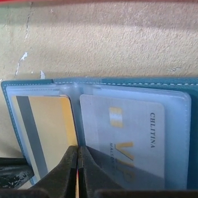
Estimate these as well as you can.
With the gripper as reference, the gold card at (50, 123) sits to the left.
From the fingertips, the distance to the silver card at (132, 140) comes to 2 inches.
